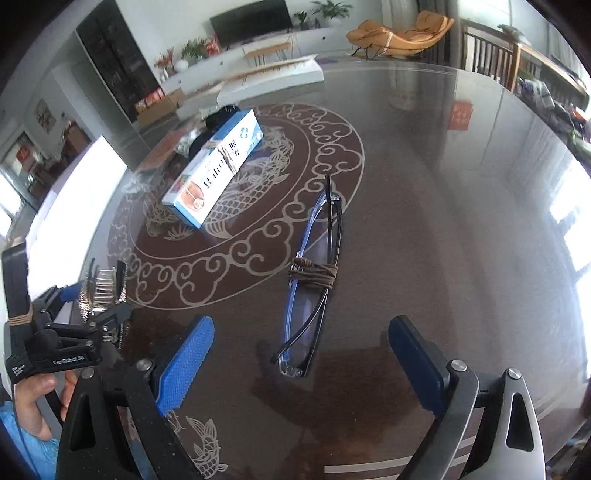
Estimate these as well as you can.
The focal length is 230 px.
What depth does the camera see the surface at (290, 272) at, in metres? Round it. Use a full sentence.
The range from the camera to the surface at (290, 272) is 0.17 meters.
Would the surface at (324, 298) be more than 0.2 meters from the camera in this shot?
nope
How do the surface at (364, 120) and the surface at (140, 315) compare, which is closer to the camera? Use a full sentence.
Looking at the surface at (364, 120) and the surface at (140, 315), the camera sits closer to the surface at (140, 315).
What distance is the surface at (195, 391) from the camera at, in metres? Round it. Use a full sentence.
The image puts the surface at (195, 391) at a depth of 0.15 meters.
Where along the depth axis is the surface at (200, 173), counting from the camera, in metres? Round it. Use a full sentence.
Looking through the camera, the surface at (200, 173) is about 0.21 meters away.
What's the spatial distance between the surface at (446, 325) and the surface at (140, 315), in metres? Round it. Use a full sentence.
A straight line from the surface at (446, 325) to the surface at (140, 315) would be 0.28 meters long.
